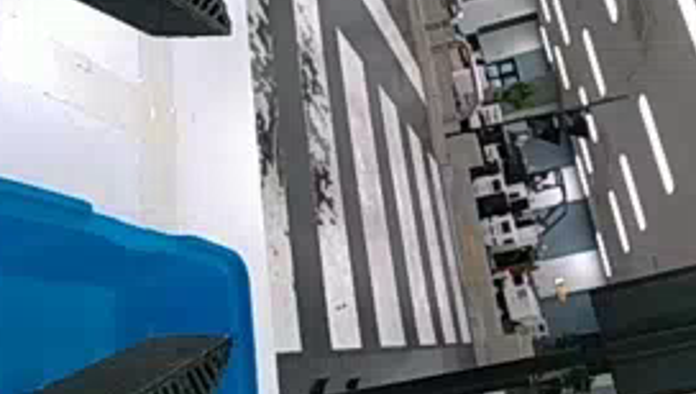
The camera's distance to point (211, 269) comes out to eighteen inches.
The scene depth at point (356, 321) is one hundred twenty inches.
Measured from the camera, point (157, 85) is twenty-two inches away.
The nearer to the camera, of point (157, 257) and point (553, 228), is point (157, 257).
Judging by eye, point (500, 67) is three hundred seventeen inches from the camera.
The camera sees point (31, 190) at a depth of twelve inches.
A string stretched from point (31, 190) to point (211, 269) would measure seven inches.
